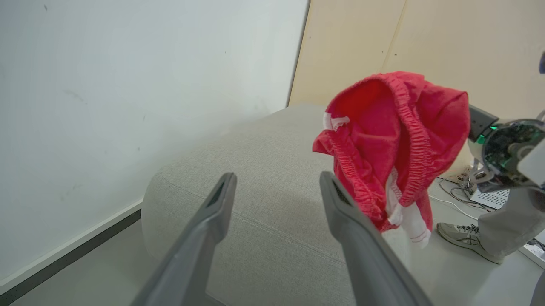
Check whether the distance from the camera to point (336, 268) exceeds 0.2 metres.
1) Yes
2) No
1)
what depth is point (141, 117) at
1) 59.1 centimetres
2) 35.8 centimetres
1)
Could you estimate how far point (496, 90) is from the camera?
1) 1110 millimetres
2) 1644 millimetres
1)
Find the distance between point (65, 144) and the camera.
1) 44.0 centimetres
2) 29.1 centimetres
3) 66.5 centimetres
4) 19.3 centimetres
1)
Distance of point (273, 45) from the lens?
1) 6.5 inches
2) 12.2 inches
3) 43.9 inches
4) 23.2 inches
3)
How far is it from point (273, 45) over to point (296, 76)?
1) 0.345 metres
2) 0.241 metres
1)
